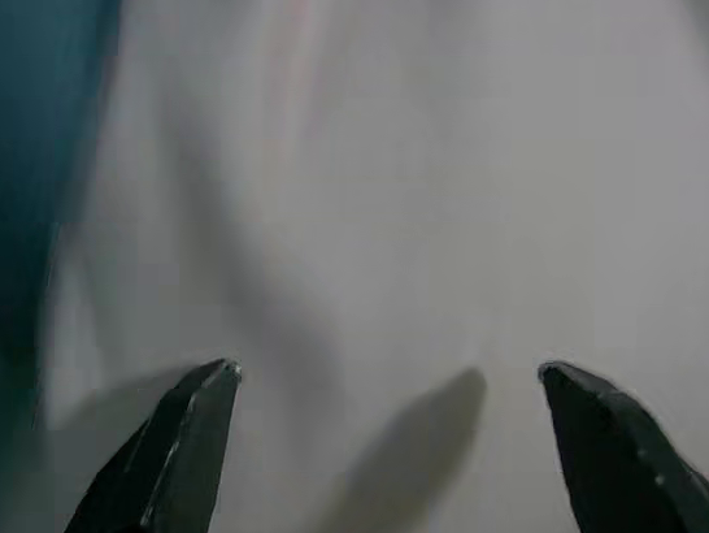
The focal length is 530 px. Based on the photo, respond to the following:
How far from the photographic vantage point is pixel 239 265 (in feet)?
0.397

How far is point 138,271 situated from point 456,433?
8.7cm

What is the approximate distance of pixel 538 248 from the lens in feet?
0.437

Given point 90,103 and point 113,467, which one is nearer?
point 113,467

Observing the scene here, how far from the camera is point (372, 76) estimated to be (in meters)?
0.138

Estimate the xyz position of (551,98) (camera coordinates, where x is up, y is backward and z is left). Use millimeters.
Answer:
(45, -143, -53)

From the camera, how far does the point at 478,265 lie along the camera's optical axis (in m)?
0.129

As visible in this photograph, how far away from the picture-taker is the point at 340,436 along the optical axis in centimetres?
11.7

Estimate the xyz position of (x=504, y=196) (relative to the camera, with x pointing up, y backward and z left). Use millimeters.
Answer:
(17, -134, -38)

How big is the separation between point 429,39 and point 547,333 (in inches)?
3.23

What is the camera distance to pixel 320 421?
0.384 feet

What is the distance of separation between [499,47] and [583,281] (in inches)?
2.54

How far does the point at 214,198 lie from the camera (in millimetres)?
125

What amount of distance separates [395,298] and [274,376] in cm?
3.3

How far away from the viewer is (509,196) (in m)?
0.134

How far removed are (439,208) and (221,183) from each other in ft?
0.172

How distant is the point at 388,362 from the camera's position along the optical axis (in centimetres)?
12.0

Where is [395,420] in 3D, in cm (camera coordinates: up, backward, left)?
(-3.5, -12.0, -0.9)

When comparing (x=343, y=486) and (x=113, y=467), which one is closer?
(x=113, y=467)

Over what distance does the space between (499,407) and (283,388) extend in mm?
52
